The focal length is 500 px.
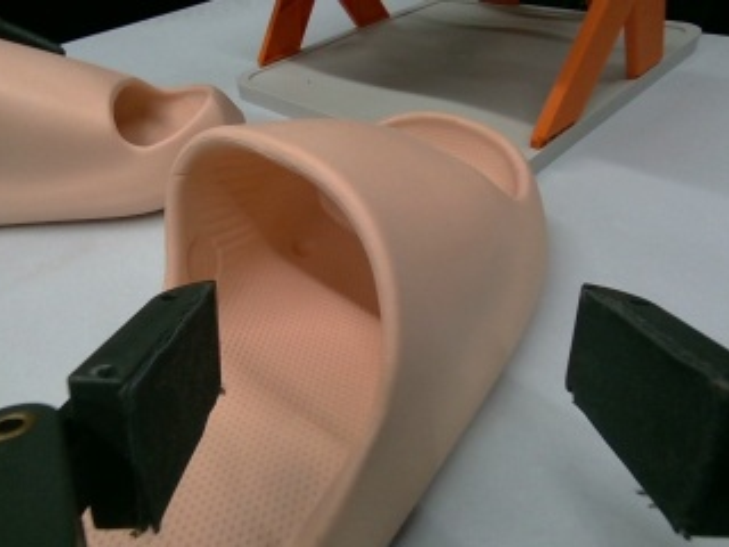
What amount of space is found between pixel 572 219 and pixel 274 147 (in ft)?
0.499

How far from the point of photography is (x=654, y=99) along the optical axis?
30.9 centimetres

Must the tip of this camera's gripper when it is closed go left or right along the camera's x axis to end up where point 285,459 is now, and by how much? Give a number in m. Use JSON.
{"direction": "left", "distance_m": 0.027}

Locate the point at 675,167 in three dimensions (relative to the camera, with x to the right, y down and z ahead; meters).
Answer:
(0.154, -0.052, 0.249)

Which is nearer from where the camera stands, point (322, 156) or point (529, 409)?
point (322, 156)

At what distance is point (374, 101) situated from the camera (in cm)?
31.9

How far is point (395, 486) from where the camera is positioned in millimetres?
117

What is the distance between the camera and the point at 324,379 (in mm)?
162

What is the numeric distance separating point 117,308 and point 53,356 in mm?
30

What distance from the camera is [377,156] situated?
0.135 meters

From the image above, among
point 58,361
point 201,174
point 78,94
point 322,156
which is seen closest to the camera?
point 322,156

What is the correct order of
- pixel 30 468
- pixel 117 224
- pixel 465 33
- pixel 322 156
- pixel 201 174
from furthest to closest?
pixel 465 33 → pixel 117 224 → pixel 201 174 → pixel 322 156 → pixel 30 468

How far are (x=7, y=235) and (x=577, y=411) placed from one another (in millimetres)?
280

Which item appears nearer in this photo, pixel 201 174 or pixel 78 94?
pixel 201 174

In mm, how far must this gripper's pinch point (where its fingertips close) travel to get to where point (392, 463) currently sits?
37

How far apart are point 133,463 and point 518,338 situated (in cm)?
12.7

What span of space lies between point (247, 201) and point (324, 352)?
2.28 inches

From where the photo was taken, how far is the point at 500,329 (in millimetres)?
151

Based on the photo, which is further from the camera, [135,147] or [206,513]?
[135,147]

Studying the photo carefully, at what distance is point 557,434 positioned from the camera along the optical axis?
0.147m

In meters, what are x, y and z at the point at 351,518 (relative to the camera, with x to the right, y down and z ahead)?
(-0.003, 0.054, 0.108)

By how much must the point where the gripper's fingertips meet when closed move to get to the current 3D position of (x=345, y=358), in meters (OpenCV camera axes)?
(-0.011, 0.022, 0.056)

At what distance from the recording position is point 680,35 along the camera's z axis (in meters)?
0.360

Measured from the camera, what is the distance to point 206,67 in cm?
43.0

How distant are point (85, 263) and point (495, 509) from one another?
205 mm

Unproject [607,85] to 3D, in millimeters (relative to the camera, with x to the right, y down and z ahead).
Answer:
(146, -114, 303)

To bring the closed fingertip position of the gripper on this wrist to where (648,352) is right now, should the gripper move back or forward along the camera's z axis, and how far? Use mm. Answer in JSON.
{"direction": "back", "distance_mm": 34}
